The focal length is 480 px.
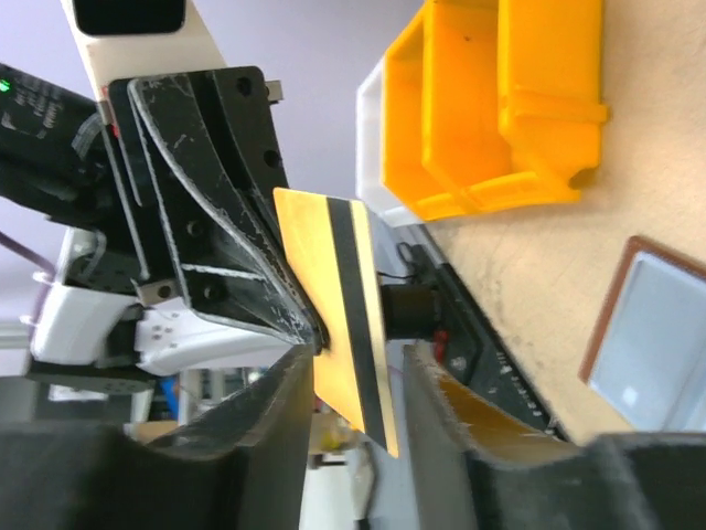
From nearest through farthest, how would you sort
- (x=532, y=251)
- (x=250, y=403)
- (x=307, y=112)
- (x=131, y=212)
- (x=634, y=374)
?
(x=250, y=403)
(x=131, y=212)
(x=634, y=374)
(x=532, y=251)
(x=307, y=112)

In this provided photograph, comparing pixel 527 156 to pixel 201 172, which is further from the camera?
pixel 527 156

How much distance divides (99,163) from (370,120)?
410mm

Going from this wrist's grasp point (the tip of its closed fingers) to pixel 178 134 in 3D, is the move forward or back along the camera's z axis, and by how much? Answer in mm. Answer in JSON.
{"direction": "forward", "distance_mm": 38}

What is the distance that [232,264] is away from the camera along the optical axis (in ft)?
0.643

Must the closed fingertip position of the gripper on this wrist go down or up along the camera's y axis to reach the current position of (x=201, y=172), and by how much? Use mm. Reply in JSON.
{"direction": "up", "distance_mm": 64}

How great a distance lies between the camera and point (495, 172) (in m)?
0.401

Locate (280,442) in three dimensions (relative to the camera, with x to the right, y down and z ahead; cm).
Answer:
(-1.4, 3.4, 9.3)

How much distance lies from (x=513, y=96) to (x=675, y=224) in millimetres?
114

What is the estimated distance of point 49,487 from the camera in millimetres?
42

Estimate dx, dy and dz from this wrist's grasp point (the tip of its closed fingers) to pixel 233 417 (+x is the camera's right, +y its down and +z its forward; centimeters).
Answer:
(-2.5, 0.1, -5.5)

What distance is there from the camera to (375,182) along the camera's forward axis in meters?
0.598

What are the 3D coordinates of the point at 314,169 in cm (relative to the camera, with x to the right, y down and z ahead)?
(-5.9, -14.7, 74.5)

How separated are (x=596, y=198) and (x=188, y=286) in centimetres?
26.2

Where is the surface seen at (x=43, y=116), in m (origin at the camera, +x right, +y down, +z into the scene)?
(-0.152, -0.073, 0.237)

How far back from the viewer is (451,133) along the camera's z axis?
39.0 centimetres

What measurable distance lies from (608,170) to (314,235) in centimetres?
23.7

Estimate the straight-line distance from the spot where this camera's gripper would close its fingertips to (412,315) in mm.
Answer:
374

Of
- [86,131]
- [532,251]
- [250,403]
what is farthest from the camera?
[532,251]

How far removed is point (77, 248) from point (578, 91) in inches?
13.27

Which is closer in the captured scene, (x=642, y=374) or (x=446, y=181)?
(x=642, y=374)

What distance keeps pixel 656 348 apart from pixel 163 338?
17.33 inches

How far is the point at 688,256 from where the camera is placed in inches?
9.72

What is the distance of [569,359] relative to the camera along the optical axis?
13.30 inches

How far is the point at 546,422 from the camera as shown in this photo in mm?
81

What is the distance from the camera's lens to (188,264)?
207 mm
